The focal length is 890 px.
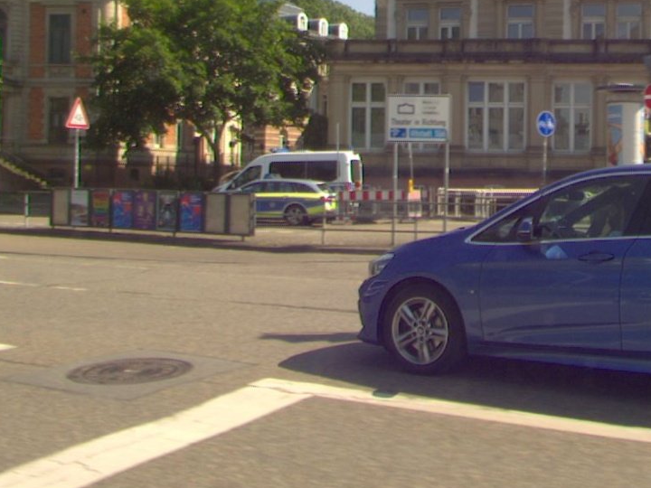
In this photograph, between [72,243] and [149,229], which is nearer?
[72,243]

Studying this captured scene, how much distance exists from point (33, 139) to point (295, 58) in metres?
16.4

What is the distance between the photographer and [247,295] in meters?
11.6

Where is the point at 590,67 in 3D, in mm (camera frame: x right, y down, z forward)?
(11189, -7115, 35828)

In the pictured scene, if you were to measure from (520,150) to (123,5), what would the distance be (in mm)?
23418

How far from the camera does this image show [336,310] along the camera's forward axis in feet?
33.6

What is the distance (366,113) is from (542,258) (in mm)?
33354

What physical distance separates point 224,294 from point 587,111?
3363 centimetres

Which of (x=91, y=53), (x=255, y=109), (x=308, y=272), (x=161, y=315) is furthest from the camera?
(x=91, y=53)

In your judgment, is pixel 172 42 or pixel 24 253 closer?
pixel 24 253

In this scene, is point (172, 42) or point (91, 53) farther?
point (91, 53)

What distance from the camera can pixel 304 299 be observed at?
11.3 meters

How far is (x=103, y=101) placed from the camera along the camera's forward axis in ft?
127

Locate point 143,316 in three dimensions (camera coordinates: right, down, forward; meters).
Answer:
(-1.78, 0.68, 9.54)

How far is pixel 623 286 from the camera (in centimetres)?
555

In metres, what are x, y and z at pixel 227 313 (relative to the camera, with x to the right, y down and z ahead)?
(-1.00, 0.69, 9.94)

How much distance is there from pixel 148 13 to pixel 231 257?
26.4 meters

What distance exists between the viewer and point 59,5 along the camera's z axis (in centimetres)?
4802

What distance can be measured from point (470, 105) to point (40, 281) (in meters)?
27.3

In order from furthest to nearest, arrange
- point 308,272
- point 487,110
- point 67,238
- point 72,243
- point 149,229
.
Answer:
point 487,110
point 149,229
point 67,238
point 72,243
point 308,272

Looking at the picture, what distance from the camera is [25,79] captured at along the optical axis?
48.8m

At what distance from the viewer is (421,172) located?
3787 cm

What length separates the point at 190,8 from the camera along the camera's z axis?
40985 mm
